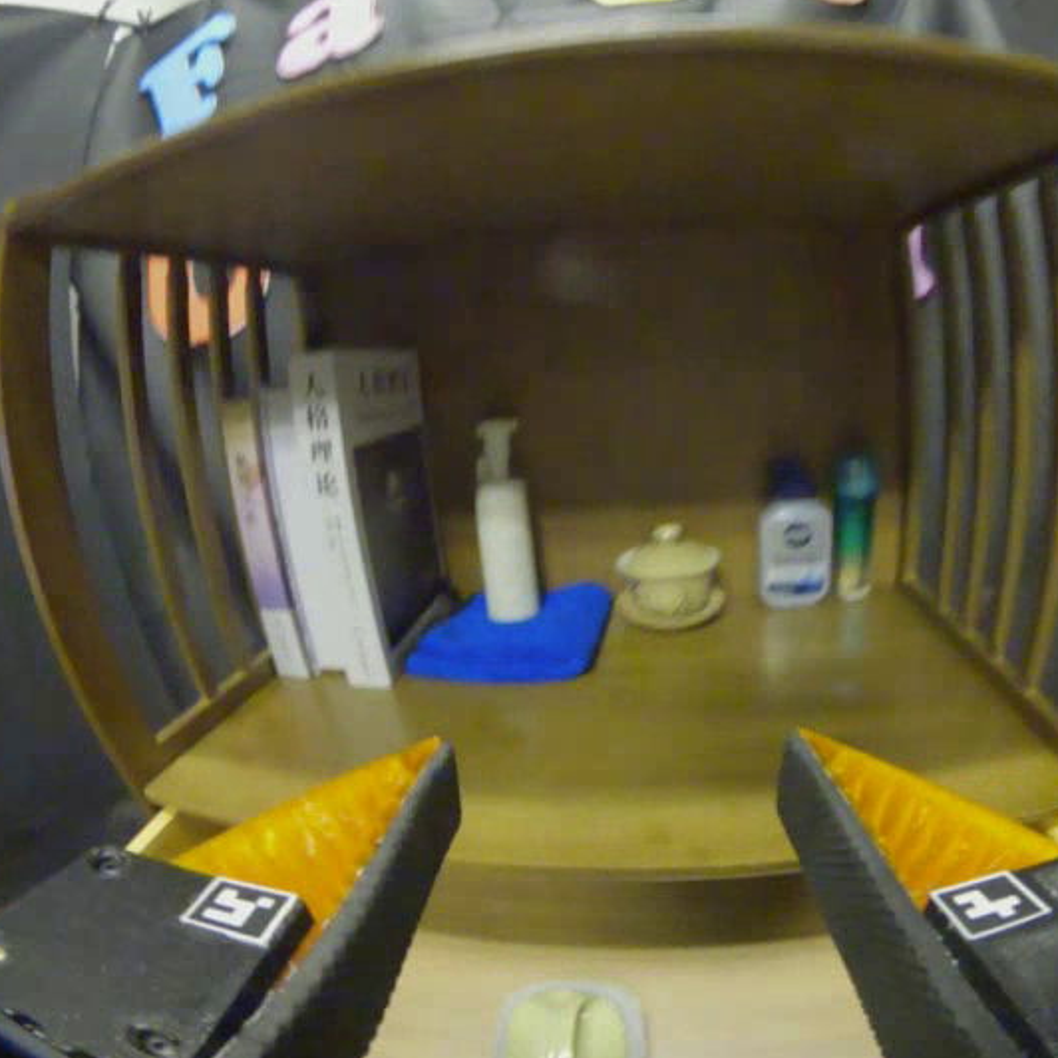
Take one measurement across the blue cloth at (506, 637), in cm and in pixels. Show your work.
Real span: about 14.6 cm
Endpoints: (414, 647), (606, 628)
Span in the image = sqrt((606 - 414)^2 + (647 - 628)^2) = 193 px
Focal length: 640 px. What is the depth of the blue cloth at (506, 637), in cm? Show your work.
Distance = focal length * real span / span in the image = 640 * 14.6 / 193 = 48.4 cm
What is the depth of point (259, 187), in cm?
25.3
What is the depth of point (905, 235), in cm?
44.8
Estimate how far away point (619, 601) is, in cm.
52.7
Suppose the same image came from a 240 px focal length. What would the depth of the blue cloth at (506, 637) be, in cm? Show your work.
Distance = focal length * real span / span in the image = 240 * 14.6 / 193 = 18.2 cm
